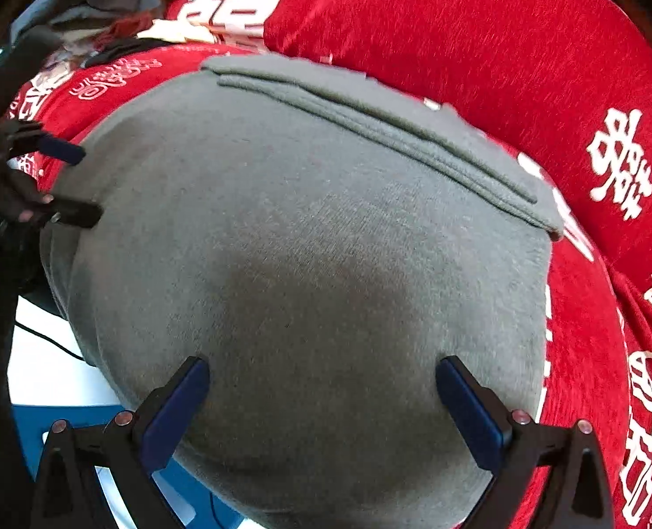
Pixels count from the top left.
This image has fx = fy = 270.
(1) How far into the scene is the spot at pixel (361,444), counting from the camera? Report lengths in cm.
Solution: 8.6 cm
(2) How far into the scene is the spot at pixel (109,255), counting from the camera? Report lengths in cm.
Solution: 11.3 cm
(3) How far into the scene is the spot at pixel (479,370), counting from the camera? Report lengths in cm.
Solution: 10.4 cm
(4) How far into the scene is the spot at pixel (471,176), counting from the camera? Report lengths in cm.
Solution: 17.0 cm
